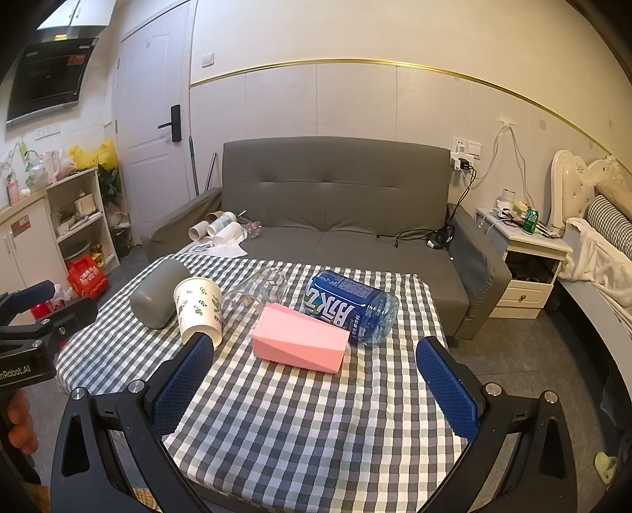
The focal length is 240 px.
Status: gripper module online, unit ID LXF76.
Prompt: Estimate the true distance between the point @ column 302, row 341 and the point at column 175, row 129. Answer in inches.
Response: 63.2 inches

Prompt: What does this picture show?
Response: It shows an open gripper over a checkered table with a few objects on it, in a room with a grey sofa.

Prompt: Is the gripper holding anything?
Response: No, the gripper's jaws are open and empty.

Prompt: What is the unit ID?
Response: The unit ID is LXF76.

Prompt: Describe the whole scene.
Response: A table with a black and white checkered cloth stands in front of a grey sofa, with a paper cup, a grey cylindrical object, a pink block and clear plastic bottles on it. More paper cups lie on the sofa, and a bed and a small nightstand are on the right. Black gripper jaws with blue pads reach in from the bottom, and a white door and shelves are on the left.

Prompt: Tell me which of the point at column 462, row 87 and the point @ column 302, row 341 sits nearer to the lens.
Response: The point @ column 302, row 341

